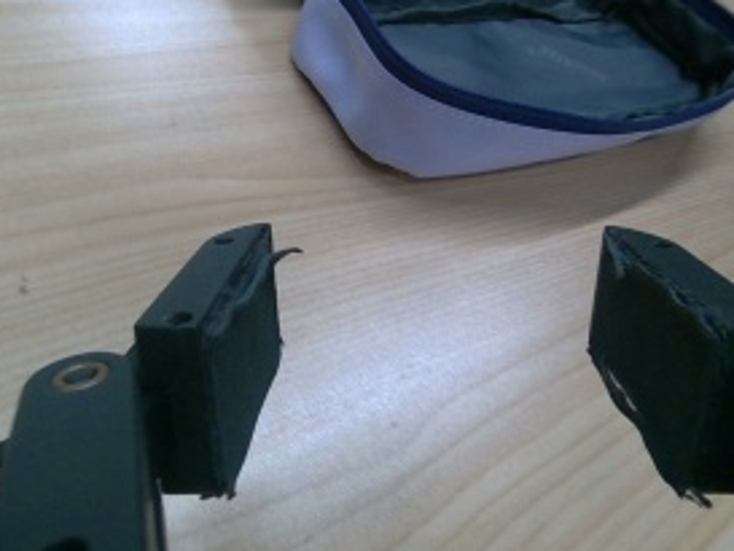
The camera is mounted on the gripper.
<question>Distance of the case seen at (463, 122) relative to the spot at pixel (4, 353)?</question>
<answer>approx. 151 millimetres</answer>
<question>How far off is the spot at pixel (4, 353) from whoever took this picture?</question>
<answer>approx. 156 millimetres</answer>
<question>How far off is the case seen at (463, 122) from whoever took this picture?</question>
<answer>approx. 195 millimetres</answer>
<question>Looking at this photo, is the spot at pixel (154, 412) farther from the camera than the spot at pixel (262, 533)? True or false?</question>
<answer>false</answer>
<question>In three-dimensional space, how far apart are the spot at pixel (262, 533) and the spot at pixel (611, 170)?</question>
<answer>approx. 212 millimetres</answer>
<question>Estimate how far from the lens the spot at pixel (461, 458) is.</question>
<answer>approx. 168 millimetres</answer>
